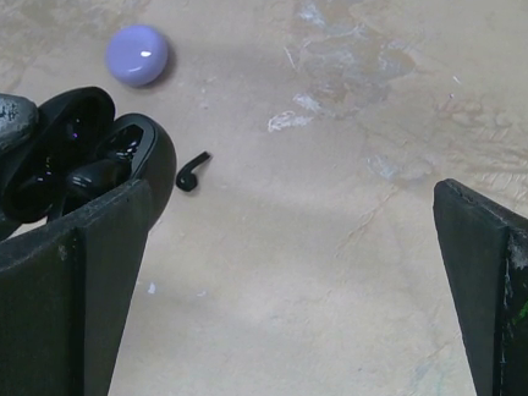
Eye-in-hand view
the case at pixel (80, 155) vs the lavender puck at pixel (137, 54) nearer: case
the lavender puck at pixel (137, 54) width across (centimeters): 4.8
